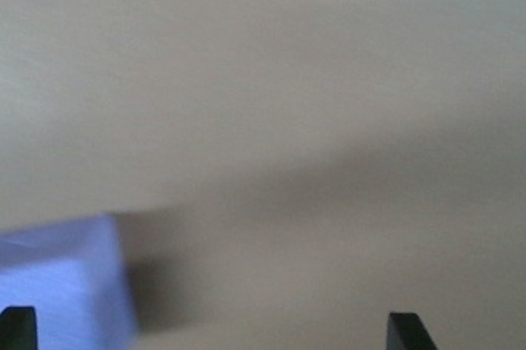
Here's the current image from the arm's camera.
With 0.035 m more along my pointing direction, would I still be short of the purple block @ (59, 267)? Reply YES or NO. YES.
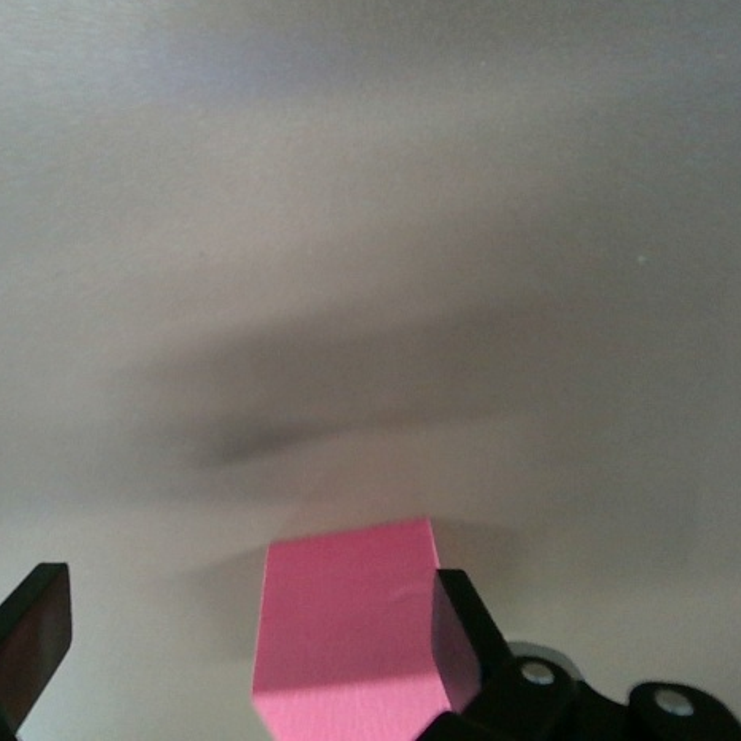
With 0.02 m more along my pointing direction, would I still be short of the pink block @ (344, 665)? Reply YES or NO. NO.
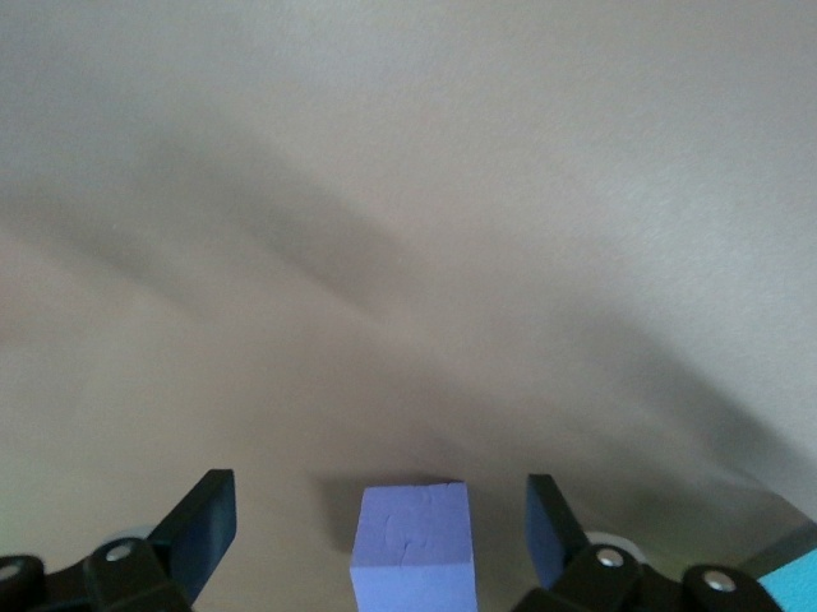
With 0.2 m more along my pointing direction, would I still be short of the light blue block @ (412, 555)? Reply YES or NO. NO.
